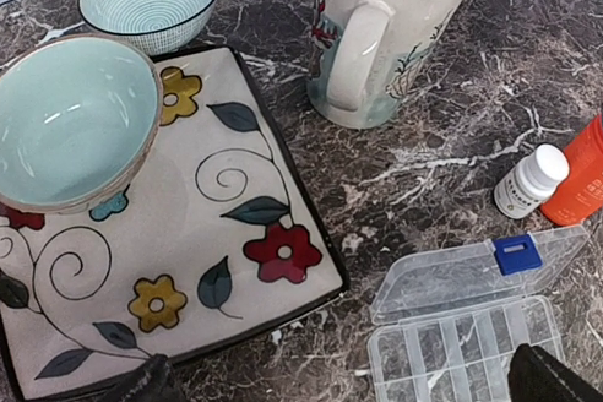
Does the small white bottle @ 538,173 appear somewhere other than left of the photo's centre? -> Yes.
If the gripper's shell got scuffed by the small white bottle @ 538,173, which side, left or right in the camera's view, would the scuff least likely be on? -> Left.
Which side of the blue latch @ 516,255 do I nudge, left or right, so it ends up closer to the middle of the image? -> Right.
